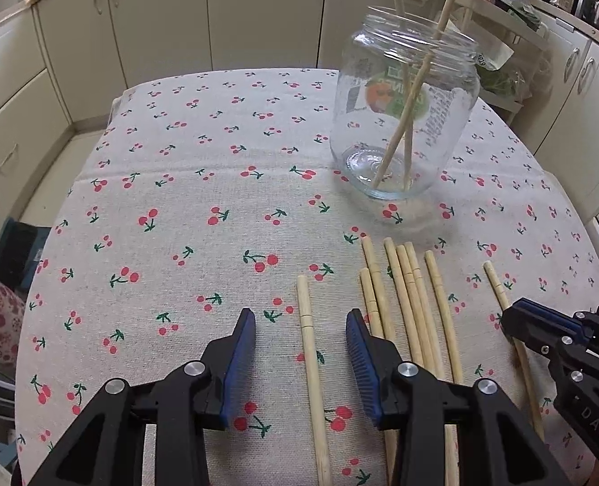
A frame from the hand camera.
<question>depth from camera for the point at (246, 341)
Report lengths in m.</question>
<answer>Depth: 0.105 metres.</answer>
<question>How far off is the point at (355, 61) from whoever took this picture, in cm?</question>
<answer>It's roughly 12.4 centimetres from the lens.</answer>
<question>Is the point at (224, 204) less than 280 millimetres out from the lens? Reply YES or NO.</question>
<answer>YES.</answer>
